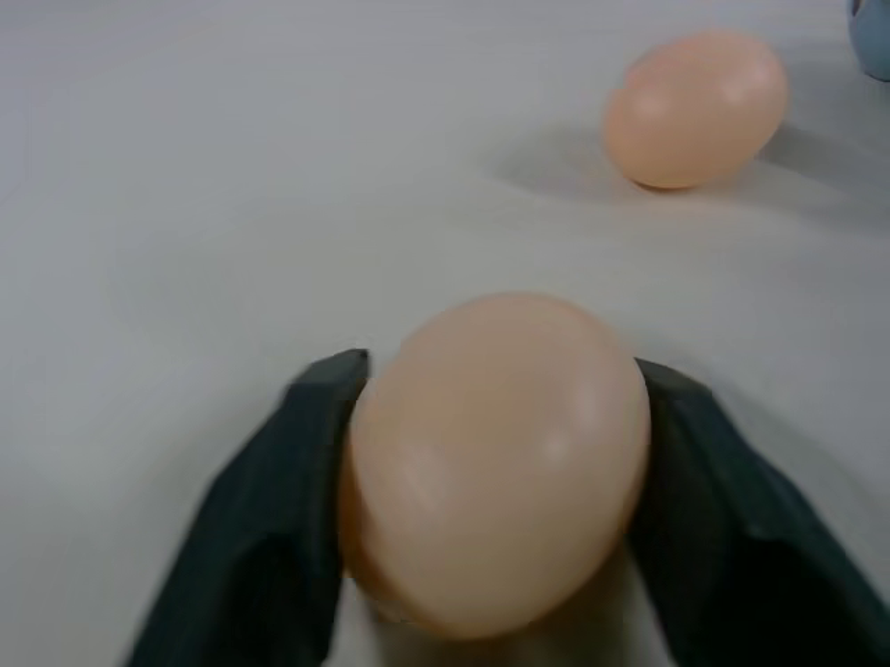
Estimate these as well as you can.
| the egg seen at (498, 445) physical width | 4.0 cm |
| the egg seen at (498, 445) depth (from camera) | 6.8 cm |
